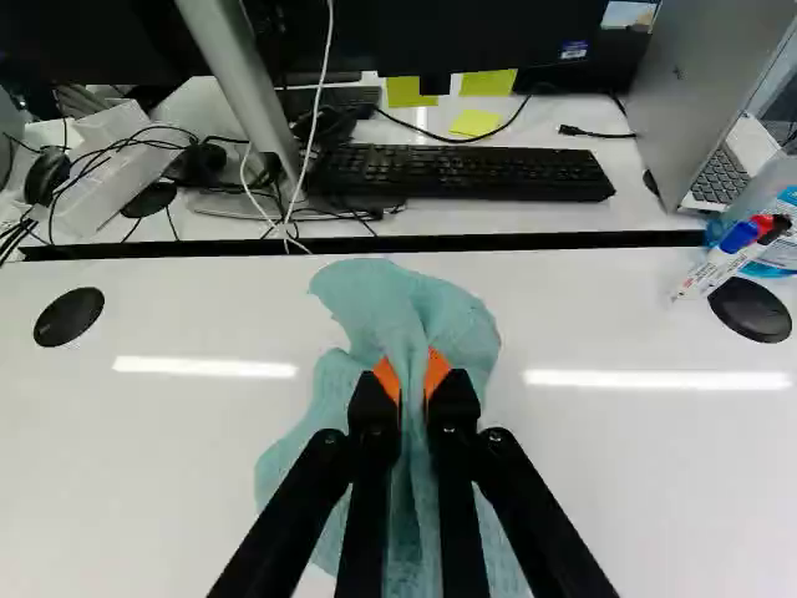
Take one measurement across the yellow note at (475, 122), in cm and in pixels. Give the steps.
Real size ≈ 7.8 cm
Opposite edges: (455, 119), (496, 127)
Size in the image = √((496 - 455)² + (127 - 119)²) = 42 px
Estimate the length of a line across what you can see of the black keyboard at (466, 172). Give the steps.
Real size ≈ 42.4 cm
Opposite edges: (314, 168), (606, 176)
Size in the image = √((606 - 314)² + (176 - 168)²) = 292 px
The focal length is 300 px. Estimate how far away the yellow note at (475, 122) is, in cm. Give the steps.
Distance = focal length · real size / size in the image = 300 · 7.8 / 42 = 55.7 cm
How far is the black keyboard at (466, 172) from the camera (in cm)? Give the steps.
Distance = focal length · real size / size in the image = 300 · 42.4 / 292 = 43.6 cm
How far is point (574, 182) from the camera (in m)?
0.414
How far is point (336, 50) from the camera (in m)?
0.355
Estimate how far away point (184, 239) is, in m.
0.430
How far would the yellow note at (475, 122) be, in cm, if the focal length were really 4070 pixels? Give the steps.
Distance = focal length · real size / size in the image = 4070 · 7.8 / 42 = 755.9 cm
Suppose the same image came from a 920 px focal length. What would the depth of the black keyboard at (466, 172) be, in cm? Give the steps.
Distance = focal length · real size / size in the image = 920 · 42.4 / 292 = 133.6 cm
